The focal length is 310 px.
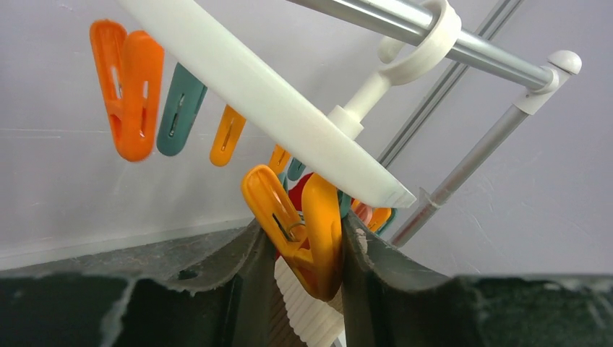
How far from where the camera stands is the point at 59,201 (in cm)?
45.8

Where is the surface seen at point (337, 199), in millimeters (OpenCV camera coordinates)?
(9, 9, 113)

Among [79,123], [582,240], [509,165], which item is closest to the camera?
[79,123]

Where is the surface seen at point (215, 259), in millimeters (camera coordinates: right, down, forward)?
(-27, 24, 87)

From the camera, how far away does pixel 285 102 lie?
0.251ft

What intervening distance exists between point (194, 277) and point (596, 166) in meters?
0.71

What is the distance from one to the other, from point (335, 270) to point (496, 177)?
2.216 ft

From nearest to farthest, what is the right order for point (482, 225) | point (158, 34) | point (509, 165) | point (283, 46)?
point (158, 34)
point (283, 46)
point (509, 165)
point (482, 225)

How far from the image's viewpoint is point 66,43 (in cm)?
33.0

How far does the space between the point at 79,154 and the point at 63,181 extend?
0.05 meters

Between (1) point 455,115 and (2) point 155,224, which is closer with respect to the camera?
(2) point 155,224

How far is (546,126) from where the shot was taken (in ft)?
1.95

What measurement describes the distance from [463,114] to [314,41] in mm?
414

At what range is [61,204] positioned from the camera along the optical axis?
46.2 centimetres

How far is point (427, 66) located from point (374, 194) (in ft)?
0.39

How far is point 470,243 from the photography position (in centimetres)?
71.1

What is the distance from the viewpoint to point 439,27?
0.558 feet

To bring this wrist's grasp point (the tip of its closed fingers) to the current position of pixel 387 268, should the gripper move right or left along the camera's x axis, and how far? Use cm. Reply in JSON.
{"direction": "right", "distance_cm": 2.1}

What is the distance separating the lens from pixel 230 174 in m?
0.61

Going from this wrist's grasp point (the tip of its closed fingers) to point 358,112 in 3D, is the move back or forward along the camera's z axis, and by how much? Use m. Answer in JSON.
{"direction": "forward", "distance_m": 0.052}

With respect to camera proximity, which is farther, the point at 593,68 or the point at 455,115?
the point at 455,115

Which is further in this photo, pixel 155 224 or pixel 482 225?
pixel 482 225

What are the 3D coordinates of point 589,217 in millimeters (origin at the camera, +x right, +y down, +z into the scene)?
(497, 76, 553)

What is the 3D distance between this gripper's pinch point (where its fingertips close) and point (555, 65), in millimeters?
313

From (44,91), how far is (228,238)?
414 mm

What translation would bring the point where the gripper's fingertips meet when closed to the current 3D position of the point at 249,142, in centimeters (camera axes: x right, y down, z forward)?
(-11.1, -7.8, 42.4)

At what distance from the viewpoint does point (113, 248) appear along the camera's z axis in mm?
547
